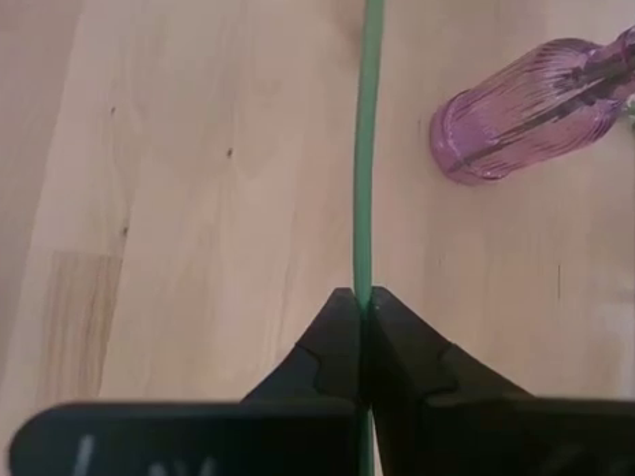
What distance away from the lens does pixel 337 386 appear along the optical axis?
62mm

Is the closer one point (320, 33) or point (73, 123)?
point (73, 123)

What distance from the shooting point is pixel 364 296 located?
9.8 centimetres

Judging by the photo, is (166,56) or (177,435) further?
(166,56)

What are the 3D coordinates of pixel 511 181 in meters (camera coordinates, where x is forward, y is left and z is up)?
(0.330, -0.142, 0.042)

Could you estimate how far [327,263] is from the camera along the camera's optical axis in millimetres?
276

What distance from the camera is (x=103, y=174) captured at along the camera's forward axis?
239 millimetres

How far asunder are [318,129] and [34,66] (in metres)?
0.16

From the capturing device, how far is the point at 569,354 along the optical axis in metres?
0.33

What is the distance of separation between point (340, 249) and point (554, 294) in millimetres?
173

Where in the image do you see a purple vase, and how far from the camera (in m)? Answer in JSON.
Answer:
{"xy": [524, 114], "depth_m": 0.245}

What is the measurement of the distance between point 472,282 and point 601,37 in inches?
9.74

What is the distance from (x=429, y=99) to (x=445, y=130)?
0.103 ft

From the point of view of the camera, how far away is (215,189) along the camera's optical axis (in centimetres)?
25.8

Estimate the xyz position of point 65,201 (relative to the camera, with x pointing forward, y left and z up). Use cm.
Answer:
(23.1, 13.5, 1.9)

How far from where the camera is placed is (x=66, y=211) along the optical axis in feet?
0.76

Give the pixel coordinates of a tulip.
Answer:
(367, 142)

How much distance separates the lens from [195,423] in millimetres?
34

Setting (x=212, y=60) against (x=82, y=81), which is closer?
(x=82, y=81)
